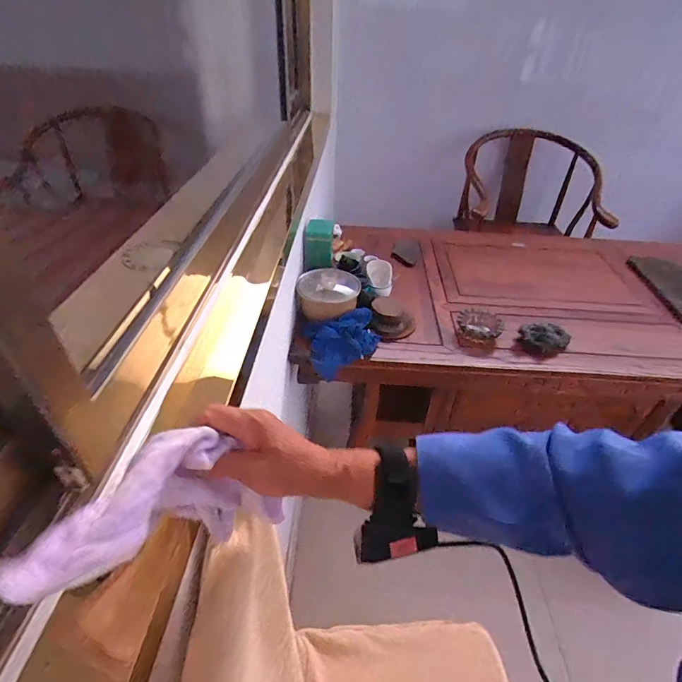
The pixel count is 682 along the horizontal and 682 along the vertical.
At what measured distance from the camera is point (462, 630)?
31.20 inches

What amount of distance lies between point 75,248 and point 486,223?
2.018m

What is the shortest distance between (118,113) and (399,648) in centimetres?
205.6

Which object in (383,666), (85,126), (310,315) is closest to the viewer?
(383,666)

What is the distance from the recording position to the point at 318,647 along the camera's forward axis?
2.457 feet

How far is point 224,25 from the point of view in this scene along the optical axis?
3.987 ft

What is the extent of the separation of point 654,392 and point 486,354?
1.364 ft

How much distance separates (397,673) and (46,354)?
0.817 m

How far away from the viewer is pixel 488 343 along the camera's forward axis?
1.014 m

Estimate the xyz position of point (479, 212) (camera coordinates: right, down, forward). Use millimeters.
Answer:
(609, -569, 1797)

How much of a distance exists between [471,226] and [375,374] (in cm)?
127.6

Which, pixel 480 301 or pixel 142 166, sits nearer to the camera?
pixel 480 301

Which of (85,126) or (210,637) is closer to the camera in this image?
(210,637)

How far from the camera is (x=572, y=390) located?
1025 millimetres

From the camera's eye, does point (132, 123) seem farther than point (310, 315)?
Yes

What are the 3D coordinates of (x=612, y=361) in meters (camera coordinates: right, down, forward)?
(0.668, 0.050, 1.003)

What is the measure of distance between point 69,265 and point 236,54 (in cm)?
143.6

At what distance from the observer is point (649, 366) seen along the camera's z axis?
0.983 m

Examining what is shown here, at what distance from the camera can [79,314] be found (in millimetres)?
673

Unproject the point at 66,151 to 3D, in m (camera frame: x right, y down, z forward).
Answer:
(-1.178, -0.814, 1.749)

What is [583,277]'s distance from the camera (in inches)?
49.71

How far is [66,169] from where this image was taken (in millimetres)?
1784

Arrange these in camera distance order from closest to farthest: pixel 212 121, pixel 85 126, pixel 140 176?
pixel 212 121
pixel 85 126
pixel 140 176
